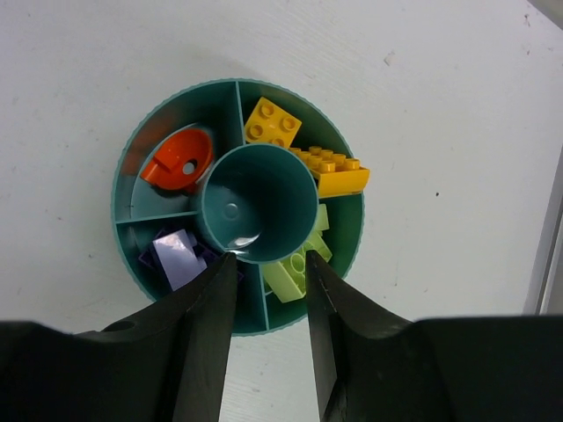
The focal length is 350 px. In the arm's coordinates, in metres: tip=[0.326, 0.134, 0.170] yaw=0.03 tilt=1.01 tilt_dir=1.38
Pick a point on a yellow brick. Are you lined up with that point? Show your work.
Yellow brick: pixel (270, 125)
Where the gripper would land if lowered vertically: (255, 257)
Error right in the picture ≈ 0.019 m
Error up in the picture ≈ 0.082 m
Picture right, in the arm's axes = (cos(yaw), sin(yaw)) = (cos(0.03), sin(0.03)) = (1.000, 0.030)
Picture up, in the arm's axes = (-sin(yaw), cos(yaw)) = (-0.030, 1.000)
Move = error right * picture right + error up * picture up = 0.019 * (1.000, 0.030) + 0.082 * (-0.030, 1.000) = (0.017, 0.083) m
Goal = tip + move = (0.326, 0.134) + (0.017, 0.083) = (0.343, 0.217) m
Length of the move = sqrt(0.017^2 + 0.083^2) = 0.085 m
Lined up (within 0.02 m)? 0.085 >= 0.02, so no
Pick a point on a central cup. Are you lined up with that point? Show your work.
Central cup: pixel (259, 198)
Where the gripper would land if lowered vertically: (255, 257)
Error right in the picture ≈ 0.024 m
Error up in the picture ≈ 0.042 m
Picture right, in the arm's axes = (cos(yaw), sin(yaw)) = (cos(0.03), sin(0.03)) = (1.000, 0.030)
Picture up, in the arm's axes = (-sin(yaw), cos(yaw)) = (-0.030, 1.000)
Move = error right * picture right + error up * picture up = 0.024 * (1.000, 0.030) + 0.042 * (-0.030, 1.000) = (0.023, 0.043) m
Goal = tip + move = (0.326, 0.134) + (0.023, 0.043) = (0.349, 0.177) m
Length of the move = sqrt(0.023^2 + 0.043^2) = 0.049 m
Lined up (within 0.02 m)? 0.049 >= 0.02, so no
